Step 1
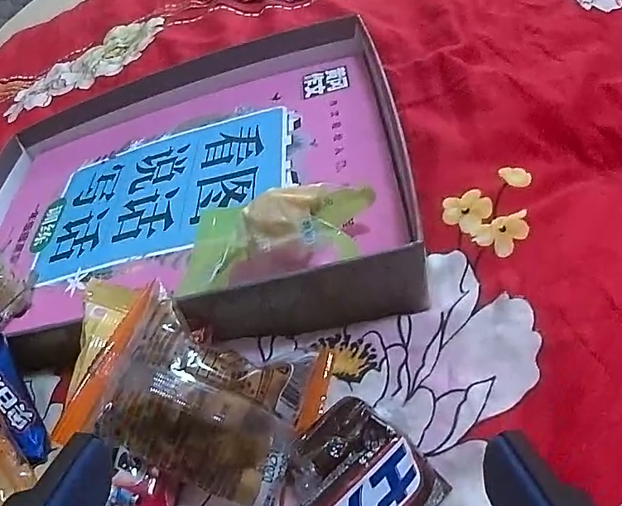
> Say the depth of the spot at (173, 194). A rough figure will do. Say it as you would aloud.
twenty-nine centimetres
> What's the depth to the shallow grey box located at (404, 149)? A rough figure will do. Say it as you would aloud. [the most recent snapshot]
twenty-one centimetres
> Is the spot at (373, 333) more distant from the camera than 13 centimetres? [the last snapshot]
yes
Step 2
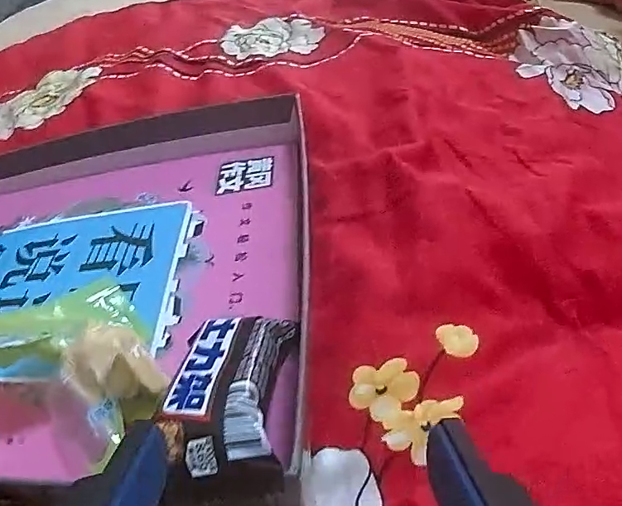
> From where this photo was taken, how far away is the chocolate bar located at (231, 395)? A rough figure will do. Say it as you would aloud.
thirteen centimetres
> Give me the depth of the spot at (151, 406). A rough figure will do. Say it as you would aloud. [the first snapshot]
fifteen centimetres
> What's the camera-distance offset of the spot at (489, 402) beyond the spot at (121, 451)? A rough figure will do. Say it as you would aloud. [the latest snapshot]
six centimetres
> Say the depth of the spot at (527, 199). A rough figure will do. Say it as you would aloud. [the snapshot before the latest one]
twenty-two centimetres
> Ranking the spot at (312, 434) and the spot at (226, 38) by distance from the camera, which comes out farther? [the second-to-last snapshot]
the spot at (226, 38)
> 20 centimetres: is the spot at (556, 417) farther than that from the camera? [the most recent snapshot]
no
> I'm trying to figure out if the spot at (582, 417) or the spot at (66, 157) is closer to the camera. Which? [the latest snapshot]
the spot at (582, 417)
